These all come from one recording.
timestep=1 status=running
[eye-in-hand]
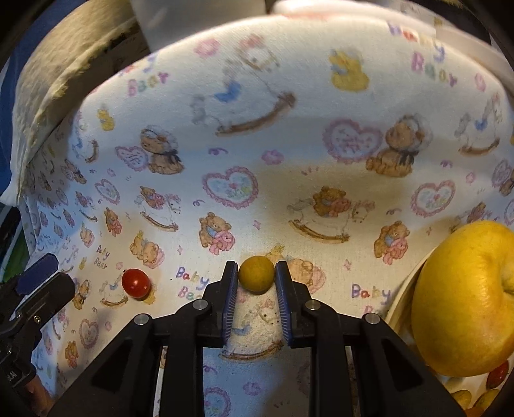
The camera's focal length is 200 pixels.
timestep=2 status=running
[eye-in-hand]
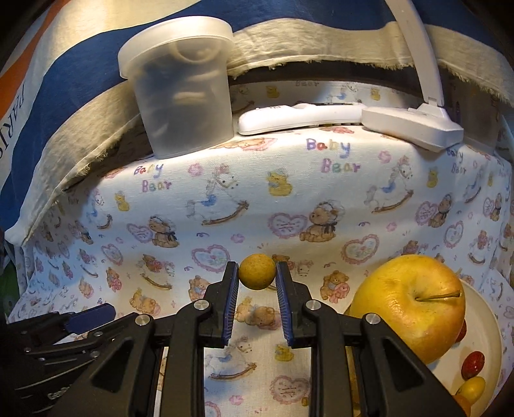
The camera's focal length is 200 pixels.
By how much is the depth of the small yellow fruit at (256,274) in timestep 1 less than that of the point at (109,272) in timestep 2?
0.08 meters
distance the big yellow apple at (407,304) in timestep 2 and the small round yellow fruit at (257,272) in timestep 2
about 0.10 meters
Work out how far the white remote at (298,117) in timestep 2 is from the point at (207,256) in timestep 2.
about 0.15 meters
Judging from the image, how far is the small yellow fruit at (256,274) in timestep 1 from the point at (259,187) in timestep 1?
about 0.05 meters
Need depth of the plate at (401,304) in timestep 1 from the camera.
about 0.08 meters
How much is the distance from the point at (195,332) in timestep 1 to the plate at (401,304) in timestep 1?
about 0.11 meters
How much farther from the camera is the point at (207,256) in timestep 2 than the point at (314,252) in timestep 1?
0.04 meters
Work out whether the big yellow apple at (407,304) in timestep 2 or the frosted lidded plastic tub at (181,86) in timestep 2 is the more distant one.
the frosted lidded plastic tub
